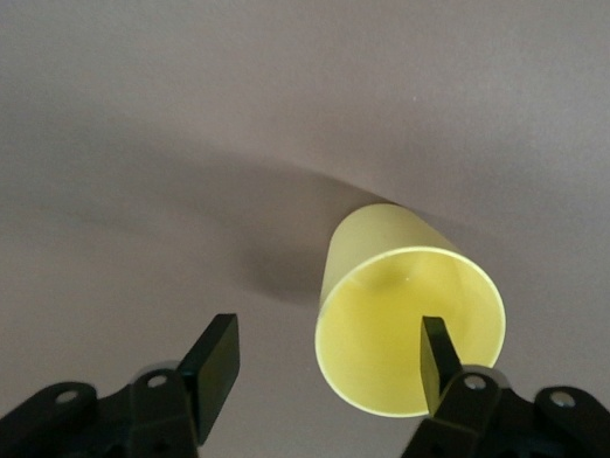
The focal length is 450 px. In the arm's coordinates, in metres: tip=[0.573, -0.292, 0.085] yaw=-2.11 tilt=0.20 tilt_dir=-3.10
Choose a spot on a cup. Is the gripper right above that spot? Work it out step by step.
Cup: pixel (393, 271)
Spot straight below the gripper: (326, 337)
Gap right in the picture ≈ 0.040 m
Gap up in the picture ≈ -0.011 m, ignoring height (the point only appears above the landing spot because of the viewpoint)
Picture right, in the arm's axes = (cos(yaw), sin(yaw)) = (cos(-2.11), sin(-2.11)) = (-0.513, -0.858)
Picture up, in the arm's axes = (-sin(yaw), cos(yaw)) = (0.858, -0.513)
Move = gap right × picture right + gap up × picture up = 0.040 × (-0.513, -0.858) + (-0.011) × (0.858, -0.513) = (-0.030, -0.029) m
Goal = tip + move = (0.573, -0.292) + (-0.030, -0.029) = (0.543, -0.321) m
Distance to move = √((-0.030)² + (-0.029)²) = 0.042 m
Lined up (within 0.02 m)? 0.042 ≥ 0.02, so no
